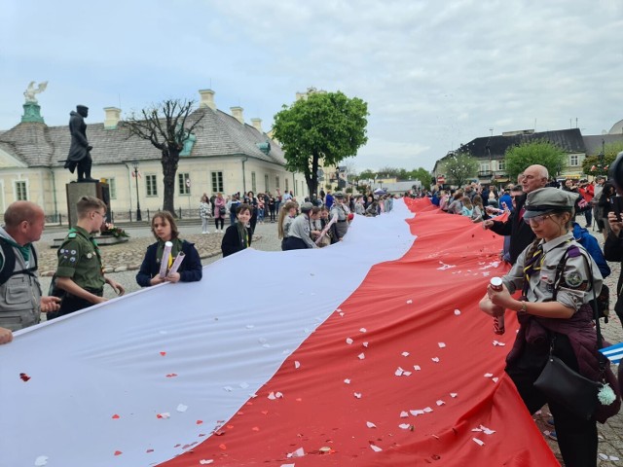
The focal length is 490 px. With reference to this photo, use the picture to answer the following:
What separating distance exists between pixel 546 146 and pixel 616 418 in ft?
267

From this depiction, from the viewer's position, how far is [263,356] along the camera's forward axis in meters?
4.16

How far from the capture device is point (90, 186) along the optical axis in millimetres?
17047

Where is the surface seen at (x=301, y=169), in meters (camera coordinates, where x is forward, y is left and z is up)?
(48.69, 1.02, 6.35)

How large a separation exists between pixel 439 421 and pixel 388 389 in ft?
1.76

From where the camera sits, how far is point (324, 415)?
343cm

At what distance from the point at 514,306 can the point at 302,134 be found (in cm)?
4501

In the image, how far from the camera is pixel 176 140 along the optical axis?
39938 mm

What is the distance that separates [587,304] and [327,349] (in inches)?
86.6

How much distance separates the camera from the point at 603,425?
384cm

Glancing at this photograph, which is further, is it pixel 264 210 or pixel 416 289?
pixel 264 210

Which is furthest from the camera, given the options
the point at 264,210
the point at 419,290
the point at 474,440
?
the point at 264,210

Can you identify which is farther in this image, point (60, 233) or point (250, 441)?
point (60, 233)

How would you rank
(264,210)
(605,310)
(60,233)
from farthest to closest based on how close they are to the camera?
1. (264,210)
2. (60,233)
3. (605,310)

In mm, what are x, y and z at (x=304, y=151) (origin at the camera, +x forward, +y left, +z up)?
(46906, 701, 7896)

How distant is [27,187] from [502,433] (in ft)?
157

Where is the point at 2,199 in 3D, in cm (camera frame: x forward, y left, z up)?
(4334, 2742, 298)

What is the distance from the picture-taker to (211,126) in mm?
43562

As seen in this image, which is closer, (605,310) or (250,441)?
(250,441)

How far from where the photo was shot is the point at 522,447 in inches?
110

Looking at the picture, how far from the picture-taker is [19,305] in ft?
11.4

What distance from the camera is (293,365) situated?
4.11 meters

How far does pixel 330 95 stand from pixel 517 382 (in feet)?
153
